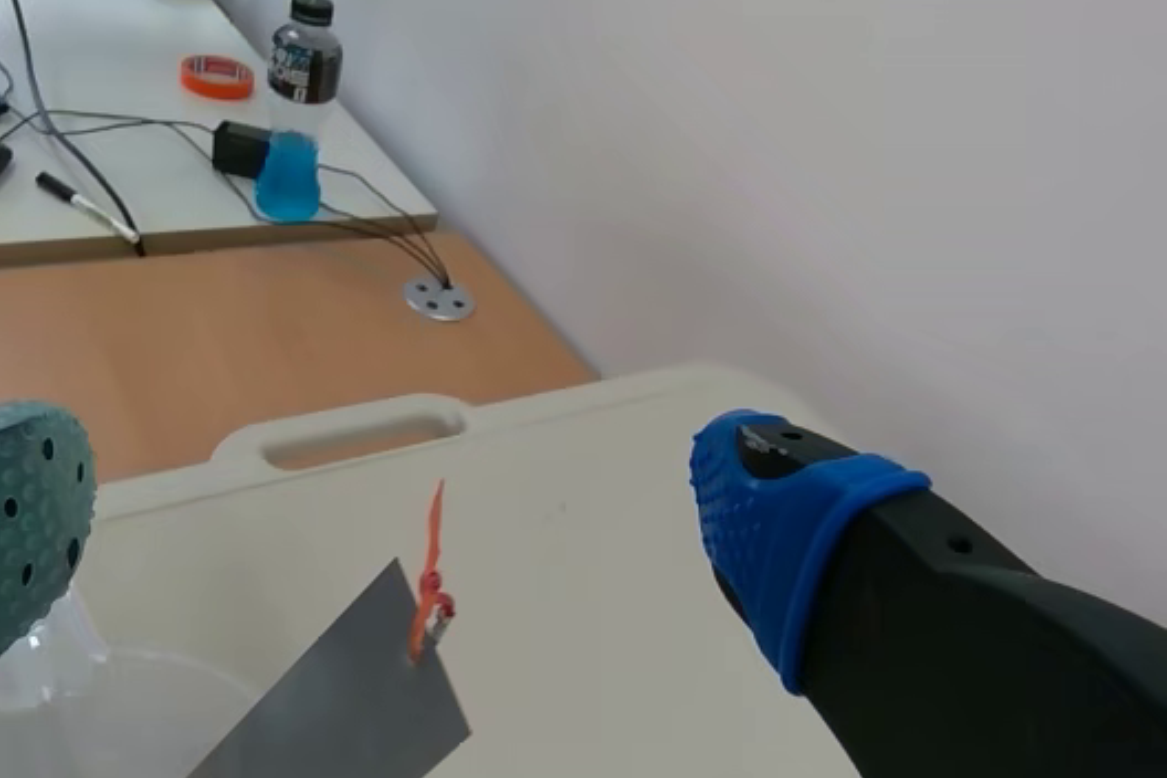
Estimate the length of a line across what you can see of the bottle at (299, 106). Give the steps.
Physical size ≈ 5.6 cm
Edge pixels: (270, 102), (327, 111)
Apparent size = √((327 - 270)² + (111 - 102)²) = 58 px
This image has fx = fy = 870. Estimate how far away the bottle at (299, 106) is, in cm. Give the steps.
Depth = focal length × physical size / apparent size = 870 × 5.6 / 58 = 84.0 cm
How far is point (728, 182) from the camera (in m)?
0.694
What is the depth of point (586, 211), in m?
0.834
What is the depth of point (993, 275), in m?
0.542
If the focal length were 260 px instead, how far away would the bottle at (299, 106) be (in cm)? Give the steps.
Depth = focal length × physical size / apparent size = 260 × 5.6 / 58 = 25.1 cm
